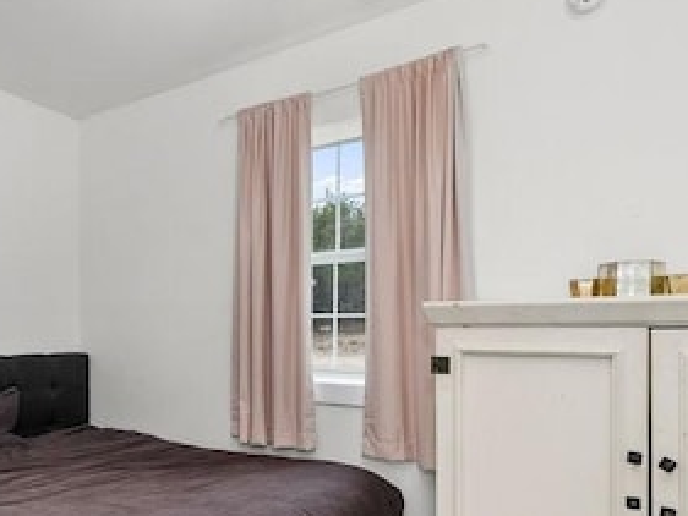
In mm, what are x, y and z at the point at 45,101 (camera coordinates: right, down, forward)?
(-1800, -915, 3323)

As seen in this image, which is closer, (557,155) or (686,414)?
(686,414)

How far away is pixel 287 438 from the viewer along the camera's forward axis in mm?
2635

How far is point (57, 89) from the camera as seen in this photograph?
10.4 feet

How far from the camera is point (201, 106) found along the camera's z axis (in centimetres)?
320

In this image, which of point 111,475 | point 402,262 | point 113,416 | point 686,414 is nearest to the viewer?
point 686,414

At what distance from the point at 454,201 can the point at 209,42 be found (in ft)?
4.62

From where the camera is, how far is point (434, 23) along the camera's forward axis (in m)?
2.66

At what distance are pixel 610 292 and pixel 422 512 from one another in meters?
1.16

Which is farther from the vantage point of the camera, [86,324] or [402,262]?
[86,324]

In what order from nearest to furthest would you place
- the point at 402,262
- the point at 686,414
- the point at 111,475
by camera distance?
the point at 686,414
the point at 111,475
the point at 402,262

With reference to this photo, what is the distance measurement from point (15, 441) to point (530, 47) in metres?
2.79

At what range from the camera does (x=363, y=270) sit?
9.36 ft

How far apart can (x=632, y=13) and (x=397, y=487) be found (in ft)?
6.48

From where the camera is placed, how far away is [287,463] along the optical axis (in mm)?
2380

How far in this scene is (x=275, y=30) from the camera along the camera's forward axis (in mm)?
2800

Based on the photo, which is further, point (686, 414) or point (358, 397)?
point (358, 397)

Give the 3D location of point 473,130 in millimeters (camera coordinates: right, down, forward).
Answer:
(478, -484, 2542)

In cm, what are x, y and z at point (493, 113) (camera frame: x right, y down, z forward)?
(54, -54, 252)

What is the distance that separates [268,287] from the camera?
2.77m

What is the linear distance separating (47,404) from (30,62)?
1.81m

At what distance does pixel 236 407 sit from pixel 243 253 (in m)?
0.77

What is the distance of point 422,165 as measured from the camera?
2.52m
